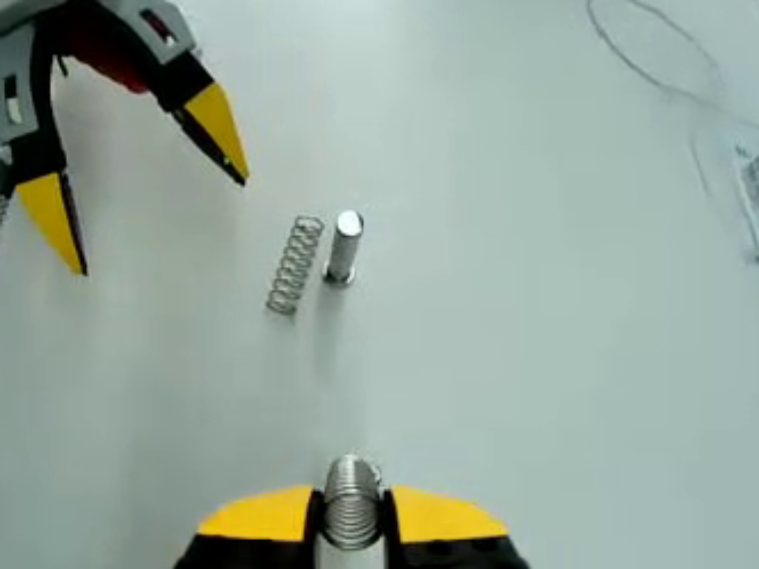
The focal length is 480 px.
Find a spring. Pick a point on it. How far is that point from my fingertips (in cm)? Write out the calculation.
Where the fingertips would meet: at (367, 482), depth ≈ 12.5 cm
Spring: at (291, 275), depth ≈ 24.7 cm
Ahead = object depth − fingertip depth = 24.7 − 12.5 = 12.2 cm
Right of the fingertips ≈ -3.6 cm
Down from the fingertips ≈ -5.5 cm
Distance = √(ahead² + right² + down²) = √(12.2² + (-3.6)² + (-5.5)²) = 13.9 cm
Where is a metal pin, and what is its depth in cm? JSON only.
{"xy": [348, 225], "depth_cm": 20.0}
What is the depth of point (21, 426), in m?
0.198
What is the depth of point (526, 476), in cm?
22.2
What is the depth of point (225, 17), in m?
0.323
